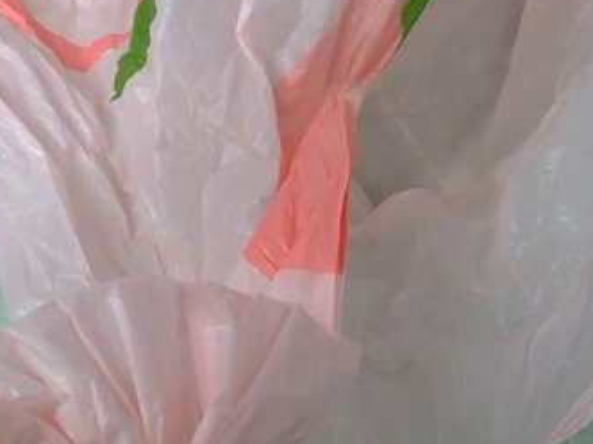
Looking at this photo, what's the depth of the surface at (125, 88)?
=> The surface at (125, 88) has a depth from the camera of 6.6in.
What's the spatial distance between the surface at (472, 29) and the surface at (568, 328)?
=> The distance separating the surface at (472, 29) and the surface at (568, 328) is roughly 5.7in.
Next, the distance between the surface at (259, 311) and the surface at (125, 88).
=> The surface at (259, 311) and the surface at (125, 88) are 3.2in apart.
